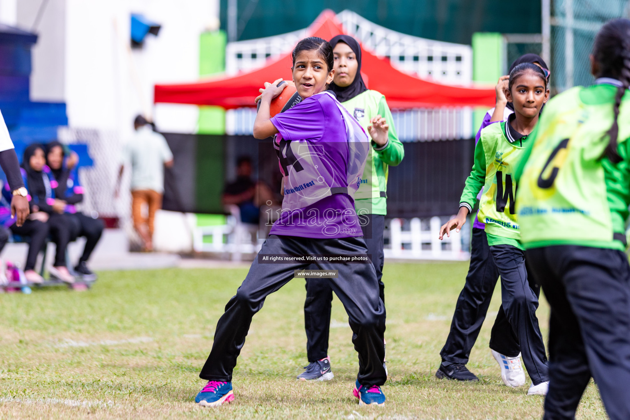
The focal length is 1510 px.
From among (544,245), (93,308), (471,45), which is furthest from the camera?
(471,45)

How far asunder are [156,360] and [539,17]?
3075 cm

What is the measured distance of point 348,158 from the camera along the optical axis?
7.43m

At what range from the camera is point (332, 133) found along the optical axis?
718 centimetres

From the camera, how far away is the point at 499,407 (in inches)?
286

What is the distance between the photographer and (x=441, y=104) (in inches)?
913

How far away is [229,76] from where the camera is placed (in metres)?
23.0

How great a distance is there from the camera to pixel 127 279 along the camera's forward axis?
18766 mm

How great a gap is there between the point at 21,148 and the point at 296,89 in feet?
51.2

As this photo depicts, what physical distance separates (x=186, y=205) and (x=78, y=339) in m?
13.2

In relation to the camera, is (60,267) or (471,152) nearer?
(60,267)

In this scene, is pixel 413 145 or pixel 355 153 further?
pixel 413 145

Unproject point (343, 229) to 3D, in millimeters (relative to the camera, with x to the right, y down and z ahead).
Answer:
(134, 91, 7191)

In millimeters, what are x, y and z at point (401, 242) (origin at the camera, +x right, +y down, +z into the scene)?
(1506, 566, 26156)

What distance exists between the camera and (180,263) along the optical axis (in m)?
23.8

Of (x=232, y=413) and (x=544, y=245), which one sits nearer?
(x=544, y=245)

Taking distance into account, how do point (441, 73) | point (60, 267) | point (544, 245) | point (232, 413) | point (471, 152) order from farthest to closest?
point (441, 73)
point (471, 152)
point (60, 267)
point (232, 413)
point (544, 245)

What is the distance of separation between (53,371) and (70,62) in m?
15.8

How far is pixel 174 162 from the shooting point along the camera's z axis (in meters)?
24.2

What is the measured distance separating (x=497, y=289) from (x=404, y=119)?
11.2 m

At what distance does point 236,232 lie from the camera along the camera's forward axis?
23.6m

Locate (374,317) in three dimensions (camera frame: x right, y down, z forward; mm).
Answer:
(280, 504, 7078)

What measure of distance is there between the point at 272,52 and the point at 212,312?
657 inches
